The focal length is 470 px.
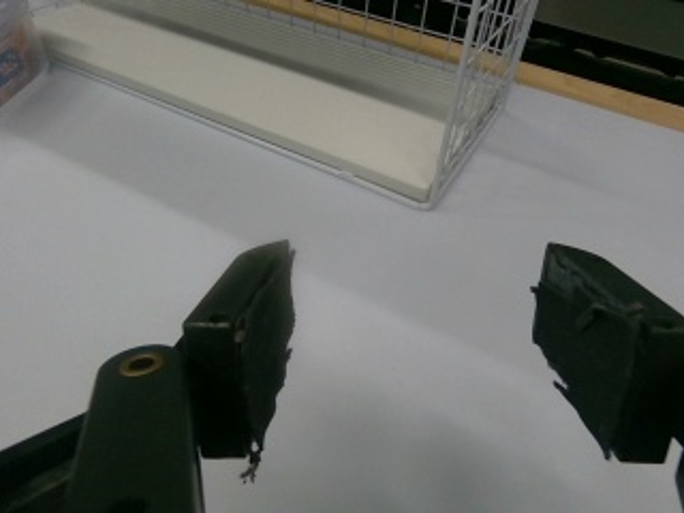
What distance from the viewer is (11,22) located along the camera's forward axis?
0.331 metres

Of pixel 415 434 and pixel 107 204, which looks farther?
pixel 107 204

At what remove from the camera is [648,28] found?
137.1 cm

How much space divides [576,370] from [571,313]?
1.0 cm

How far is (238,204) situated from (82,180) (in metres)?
0.100

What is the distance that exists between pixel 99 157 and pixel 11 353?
0.482ft

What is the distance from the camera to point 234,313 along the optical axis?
0.236ft

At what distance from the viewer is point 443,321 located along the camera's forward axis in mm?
236

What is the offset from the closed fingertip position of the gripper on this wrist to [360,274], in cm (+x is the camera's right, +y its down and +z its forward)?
(-0.5, 0.4, 14.3)

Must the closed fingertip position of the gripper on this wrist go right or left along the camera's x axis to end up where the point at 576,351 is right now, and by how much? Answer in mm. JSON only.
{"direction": "right", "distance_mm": 27}

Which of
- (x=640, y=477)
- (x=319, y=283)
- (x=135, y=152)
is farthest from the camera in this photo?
(x=135, y=152)

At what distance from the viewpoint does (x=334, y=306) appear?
240mm

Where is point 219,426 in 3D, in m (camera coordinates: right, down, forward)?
(-0.019, 0.027, 0.074)

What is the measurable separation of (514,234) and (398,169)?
82 mm

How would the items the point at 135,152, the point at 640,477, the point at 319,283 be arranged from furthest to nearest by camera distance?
1. the point at 135,152
2. the point at 319,283
3. the point at 640,477

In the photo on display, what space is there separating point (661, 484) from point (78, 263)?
296mm

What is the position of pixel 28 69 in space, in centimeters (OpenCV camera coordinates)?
(-23.2, -13.9, 35.6)

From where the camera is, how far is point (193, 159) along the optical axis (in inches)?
12.46

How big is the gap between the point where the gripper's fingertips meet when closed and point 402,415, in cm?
11.1

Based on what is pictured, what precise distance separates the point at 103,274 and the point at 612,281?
0.242 meters

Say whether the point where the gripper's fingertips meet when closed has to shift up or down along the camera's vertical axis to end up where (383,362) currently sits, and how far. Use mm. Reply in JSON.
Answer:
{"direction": "down", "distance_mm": 44}

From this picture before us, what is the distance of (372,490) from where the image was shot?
0.598 feet

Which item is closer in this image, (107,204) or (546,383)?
(546,383)

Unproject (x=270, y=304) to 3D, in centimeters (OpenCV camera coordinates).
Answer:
(-1.3, 0.9, 8.4)

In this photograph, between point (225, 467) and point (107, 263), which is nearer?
point (225, 467)

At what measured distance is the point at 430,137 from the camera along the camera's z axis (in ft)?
1.048

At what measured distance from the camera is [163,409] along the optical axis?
2.34 inches
